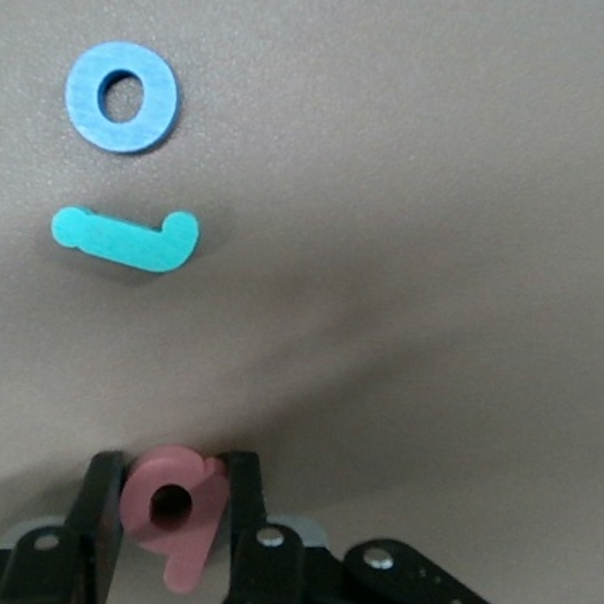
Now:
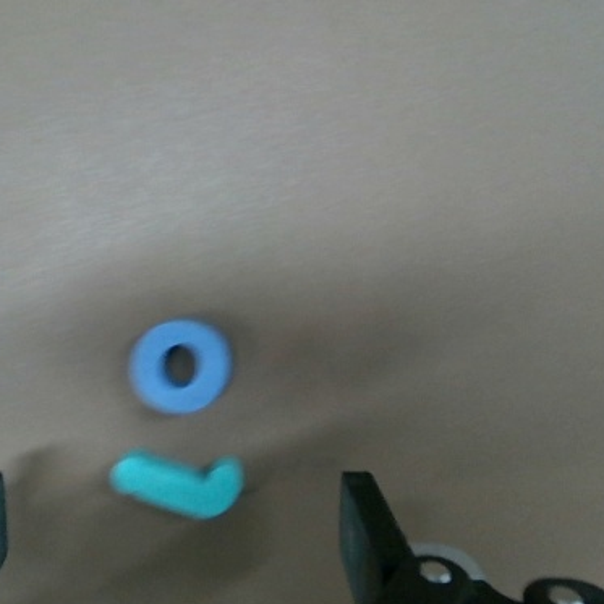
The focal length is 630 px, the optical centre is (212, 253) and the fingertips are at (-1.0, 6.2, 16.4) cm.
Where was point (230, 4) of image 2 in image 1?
out of view
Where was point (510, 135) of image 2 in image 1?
out of view
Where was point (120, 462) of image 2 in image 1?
[61, 212]
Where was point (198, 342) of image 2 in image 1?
[139, 66]
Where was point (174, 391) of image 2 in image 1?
[113, 126]
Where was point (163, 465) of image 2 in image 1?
[108, 217]
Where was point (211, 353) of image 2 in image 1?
[155, 79]
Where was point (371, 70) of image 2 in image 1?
out of view
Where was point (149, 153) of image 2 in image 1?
out of view
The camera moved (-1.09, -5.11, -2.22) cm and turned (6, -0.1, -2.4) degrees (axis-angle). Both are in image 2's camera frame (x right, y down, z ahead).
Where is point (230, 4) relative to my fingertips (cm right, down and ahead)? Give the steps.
Same point in image 1: out of view, so can't triangulate
Depth by eye ≈ 17.3 cm
Right of the camera = (x − centre x) × depth / focal length = (230 − 212) × 17.3 / 630 = 0.5 cm
Down from the camera = (y − centre y) × depth / focal length = (4 − 253) × 17.3 / 630 = -6.8 cm
From the fingertips = (right, down, depth) − fingertips = (0.5, -6.8, 17.3) − (-1.0, 6.2, 16.4) = (1.5, -13.0, 0.9) cm
Between the fingers? no
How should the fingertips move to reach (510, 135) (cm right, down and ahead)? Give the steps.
Same point in image 1: out of view, so can't triangulate
Depth by eye ≈ 17.5 cm
Right of the camera = (x − centre x) × depth / focal length = (510 − 212) × 17.5 / 630 = 8.3 cm
Down from the camera = (y − centre y) × depth / focal length = (135 − 253) × 17.5 / 630 = -3.3 cm
From the fingertips = (right, down, depth) − fingertips = (8.3, -3.3, 17.5) − (-1.0, 6.2, 16.4) = (9.3, -9.5, 1.1) cm
Between the fingers? no
